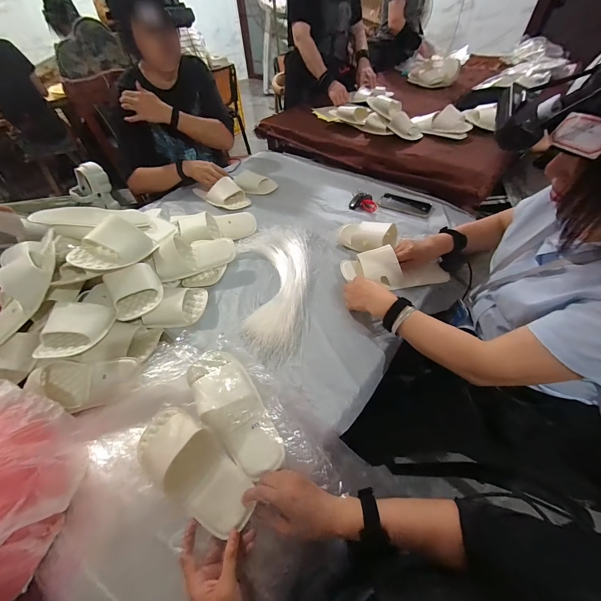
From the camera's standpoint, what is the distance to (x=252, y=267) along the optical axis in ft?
2.376

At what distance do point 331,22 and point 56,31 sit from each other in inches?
63.38

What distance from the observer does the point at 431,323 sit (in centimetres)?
47.2

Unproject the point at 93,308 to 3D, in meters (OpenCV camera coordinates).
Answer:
(-0.418, 0.016, 0.535)

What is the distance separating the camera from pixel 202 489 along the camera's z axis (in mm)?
401

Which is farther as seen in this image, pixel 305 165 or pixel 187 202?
pixel 305 165

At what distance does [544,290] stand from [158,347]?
70.5cm

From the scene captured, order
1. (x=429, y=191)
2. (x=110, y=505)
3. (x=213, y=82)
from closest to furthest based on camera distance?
(x=110, y=505) < (x=429, y=191) < (x=213, y=82)

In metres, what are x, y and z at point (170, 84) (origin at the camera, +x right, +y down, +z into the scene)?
(-0.441, -0.732, 0.902)

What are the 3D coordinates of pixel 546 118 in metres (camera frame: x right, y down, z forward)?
(0.288, -0.212, 0.310)

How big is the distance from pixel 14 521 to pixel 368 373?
0.532 m

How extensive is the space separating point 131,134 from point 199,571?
138.3cm

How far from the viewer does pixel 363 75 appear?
121.1cm

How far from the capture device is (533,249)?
480mm

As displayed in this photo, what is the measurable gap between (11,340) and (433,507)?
0.805 m

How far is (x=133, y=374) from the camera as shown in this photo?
509 mm

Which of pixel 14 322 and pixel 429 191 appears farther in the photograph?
pixel 429 191

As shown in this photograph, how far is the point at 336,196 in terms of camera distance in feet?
3.019

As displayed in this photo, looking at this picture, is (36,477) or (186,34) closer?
(36,477)

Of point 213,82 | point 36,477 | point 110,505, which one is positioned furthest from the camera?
point 213,82

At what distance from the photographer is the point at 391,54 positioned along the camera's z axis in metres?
1.538

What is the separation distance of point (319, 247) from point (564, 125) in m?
0.512

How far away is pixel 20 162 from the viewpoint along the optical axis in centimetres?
164.4
